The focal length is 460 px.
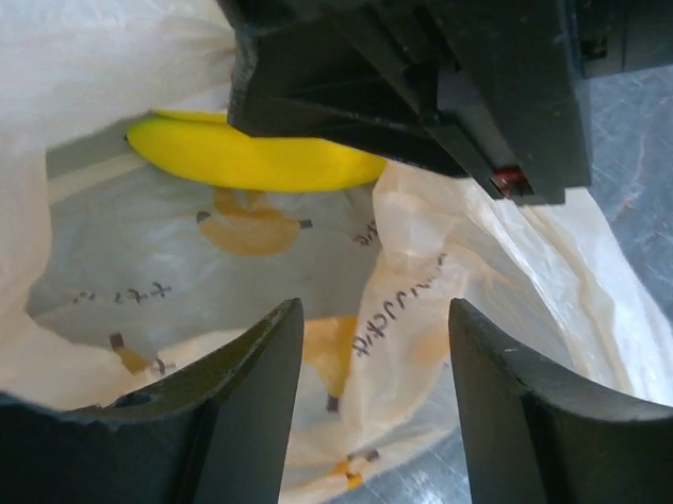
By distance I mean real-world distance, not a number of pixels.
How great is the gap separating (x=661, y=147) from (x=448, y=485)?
330mm

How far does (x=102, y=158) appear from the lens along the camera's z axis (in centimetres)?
26.8

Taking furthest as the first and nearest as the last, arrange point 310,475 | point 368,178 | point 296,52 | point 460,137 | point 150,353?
point 368,178
point 150,353
point 310,475
point 296,52
point 460,137

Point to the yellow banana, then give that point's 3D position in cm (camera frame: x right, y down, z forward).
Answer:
(243, 157), at (-4.8, -4.9, 24.6)

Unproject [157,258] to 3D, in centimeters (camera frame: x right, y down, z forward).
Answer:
(-9.6, 0.4, 25.8)

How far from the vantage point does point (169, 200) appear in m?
0.269

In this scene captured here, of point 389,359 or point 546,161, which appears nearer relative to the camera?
point 546,161

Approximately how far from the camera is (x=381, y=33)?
2.48 inches

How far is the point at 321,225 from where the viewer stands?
28.2cm

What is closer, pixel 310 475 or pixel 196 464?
pixel 196 464

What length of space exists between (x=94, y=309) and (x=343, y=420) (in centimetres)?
13.9

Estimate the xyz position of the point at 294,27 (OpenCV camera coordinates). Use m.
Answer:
(-0.008, -0.043, 0.088)

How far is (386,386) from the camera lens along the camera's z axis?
22.1cm

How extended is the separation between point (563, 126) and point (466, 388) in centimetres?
8.2

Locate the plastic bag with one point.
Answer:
(455, 253)

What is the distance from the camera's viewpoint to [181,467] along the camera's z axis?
0.063 meters

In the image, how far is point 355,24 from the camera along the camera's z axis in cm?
6.1

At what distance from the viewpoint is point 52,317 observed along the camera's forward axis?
24.1 centimetres

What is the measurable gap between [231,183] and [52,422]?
0.728 feet
